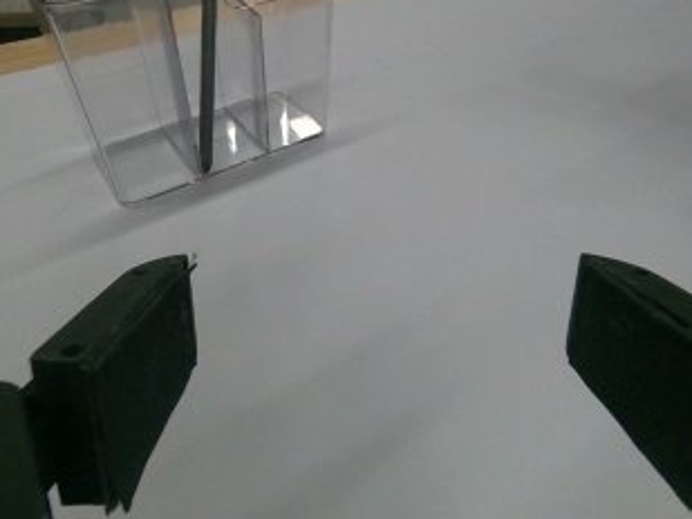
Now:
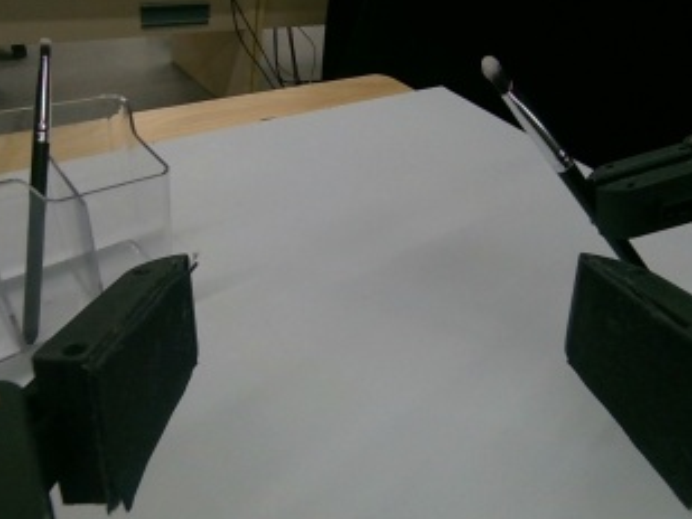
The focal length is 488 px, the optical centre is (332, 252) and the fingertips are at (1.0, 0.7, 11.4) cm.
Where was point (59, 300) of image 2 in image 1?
[225, 140]
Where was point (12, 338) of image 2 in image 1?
[189, 168]
